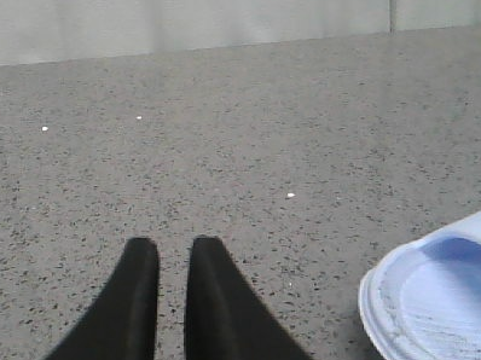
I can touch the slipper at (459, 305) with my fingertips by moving 10.4 centimetres right, 6.9 centimetres down and 7.9 centimetres forward.
